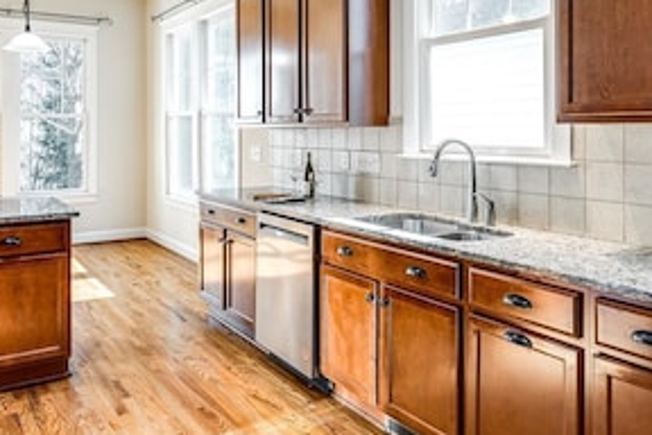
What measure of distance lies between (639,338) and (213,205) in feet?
8.63

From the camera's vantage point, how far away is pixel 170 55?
6.21 m

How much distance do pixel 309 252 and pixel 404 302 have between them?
664mm

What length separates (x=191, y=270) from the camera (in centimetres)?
560

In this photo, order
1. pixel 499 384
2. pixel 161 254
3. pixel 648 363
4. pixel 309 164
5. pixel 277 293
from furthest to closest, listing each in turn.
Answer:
pixel 161 254 > pixel 309 164 > pixel 277 293 > pixel 499 384 > pixel 648 363

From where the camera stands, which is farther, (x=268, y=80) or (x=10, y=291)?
(x=268, y=80)

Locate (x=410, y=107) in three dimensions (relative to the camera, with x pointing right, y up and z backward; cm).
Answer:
(44, 60, -329)

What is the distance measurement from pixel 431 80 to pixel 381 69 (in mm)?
278

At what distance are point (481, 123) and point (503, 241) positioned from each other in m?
0.77

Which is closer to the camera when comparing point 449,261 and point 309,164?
point 449,261

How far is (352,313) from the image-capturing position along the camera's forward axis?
2.91m

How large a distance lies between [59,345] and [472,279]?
84.4 inches

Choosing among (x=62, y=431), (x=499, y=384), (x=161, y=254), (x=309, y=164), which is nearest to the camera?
(x=499, y=384)

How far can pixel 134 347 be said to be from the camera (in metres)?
3.75

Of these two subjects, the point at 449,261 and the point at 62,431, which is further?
the point at 62,431

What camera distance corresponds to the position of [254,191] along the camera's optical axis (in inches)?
168

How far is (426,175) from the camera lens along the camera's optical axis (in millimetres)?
3242

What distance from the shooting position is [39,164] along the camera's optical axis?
622 cm

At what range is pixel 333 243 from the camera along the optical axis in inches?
117

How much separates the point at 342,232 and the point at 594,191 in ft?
3.42

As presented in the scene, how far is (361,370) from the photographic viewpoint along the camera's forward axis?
9.48 feet

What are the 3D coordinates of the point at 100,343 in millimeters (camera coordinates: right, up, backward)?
(-1389, -744, -3791)

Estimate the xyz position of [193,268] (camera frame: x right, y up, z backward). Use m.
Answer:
(-1.24, -0.44, -5.67)
